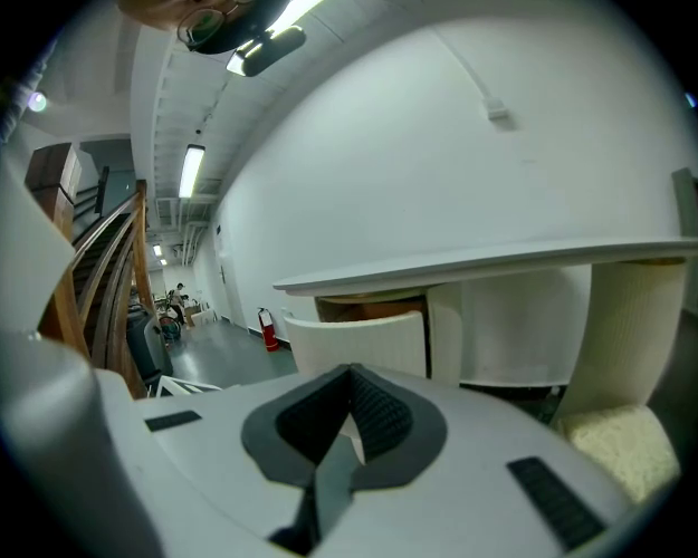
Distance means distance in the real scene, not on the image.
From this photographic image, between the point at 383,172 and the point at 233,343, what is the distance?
8.432ft

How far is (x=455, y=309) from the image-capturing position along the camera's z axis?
0.299 m

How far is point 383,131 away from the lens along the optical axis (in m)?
0.687

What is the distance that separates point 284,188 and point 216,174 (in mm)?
2006

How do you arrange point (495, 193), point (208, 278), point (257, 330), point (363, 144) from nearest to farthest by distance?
point (495, 193) → point (363, 144) → point (257, 330) → point (208, 278)

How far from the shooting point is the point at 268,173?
4.319ft

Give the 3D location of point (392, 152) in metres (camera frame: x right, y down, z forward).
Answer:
(0.209, -0.617, 0.690)

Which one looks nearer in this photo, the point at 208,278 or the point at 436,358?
the point at 436,358

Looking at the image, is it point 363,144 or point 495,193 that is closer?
point 495,193

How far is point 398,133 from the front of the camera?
0.650 metres

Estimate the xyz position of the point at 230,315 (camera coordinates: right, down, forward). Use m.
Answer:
(-2.244, 0.688, 2.796)

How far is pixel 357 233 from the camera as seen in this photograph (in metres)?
0.891

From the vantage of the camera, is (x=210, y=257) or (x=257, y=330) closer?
(x=257, y=330)

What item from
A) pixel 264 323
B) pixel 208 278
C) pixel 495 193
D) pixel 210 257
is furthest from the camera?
pixel 208 278

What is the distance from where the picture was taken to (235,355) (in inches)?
65.05

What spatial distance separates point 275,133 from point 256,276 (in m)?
1.461

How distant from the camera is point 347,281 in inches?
8.62

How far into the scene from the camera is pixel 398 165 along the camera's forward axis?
69.2 centimetres

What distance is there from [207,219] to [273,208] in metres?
2.948

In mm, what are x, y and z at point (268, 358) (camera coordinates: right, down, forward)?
(-800, 793, 1499)

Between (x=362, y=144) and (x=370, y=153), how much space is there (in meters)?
0.083

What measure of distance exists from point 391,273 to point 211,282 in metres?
4.615

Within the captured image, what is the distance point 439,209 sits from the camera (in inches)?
24.91
